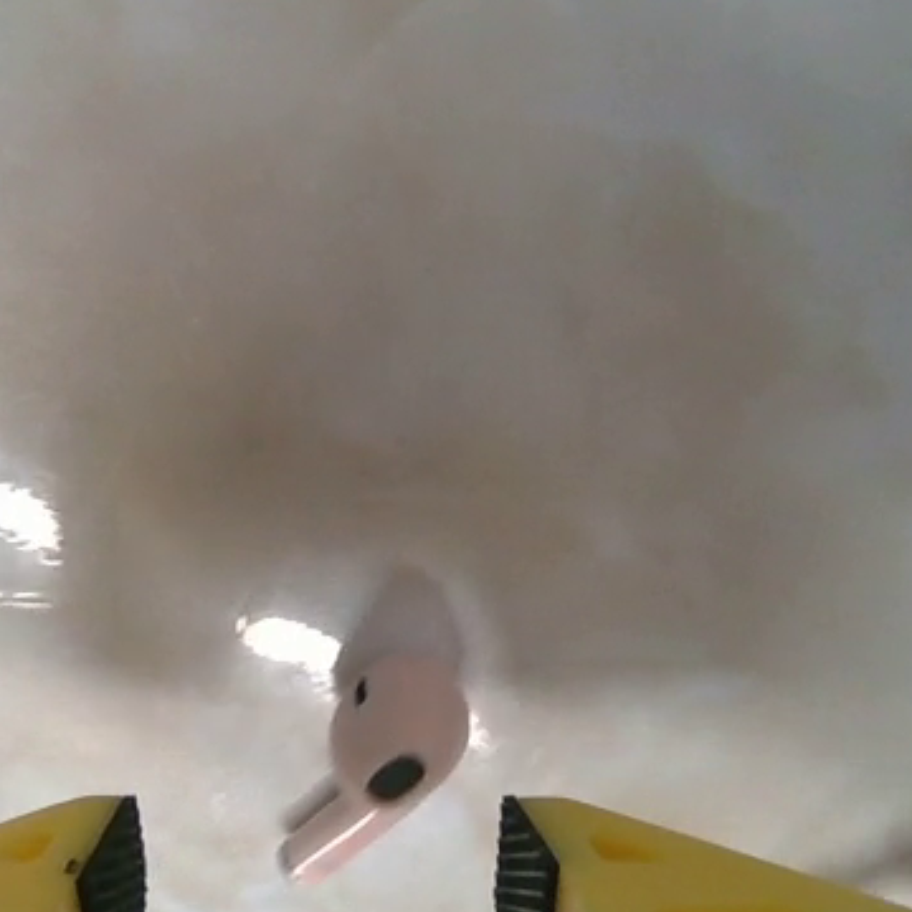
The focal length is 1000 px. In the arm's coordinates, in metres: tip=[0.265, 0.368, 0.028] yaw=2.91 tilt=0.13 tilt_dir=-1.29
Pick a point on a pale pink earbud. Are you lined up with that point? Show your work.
Pale pink earbud: at (399, 735)
Going straight down, the gripper lands at: (328, 779)
Offset right in the image ≈ 0.006 m
Offset up in the image ≈ 0.008 m
Image right, in the arm's axes = (cos(yaw), sin(yaw)) = (cos(2.91), sin(2.91)) = (-0.973, 0.230)
Image up, in the arm's axes = (-sin(yaw), cos(yaw)) = (-0.230, -0.973)
Move = offset right × image right + offset up × image up = 0.006 × (-0.973, 0.230) + 0.008 × (-0.230, -0.973) = (-0.008, -0.006) m
Target = tip + move = (0.265, 0.368) + (-0.008, -0.006) = (0.257, 0.362) m
Length of the move = √((-0.008)² + (-0.006)²) = 0.010 m
Lined up (within 0.02 m)? 0.010 < 0.02, so yes
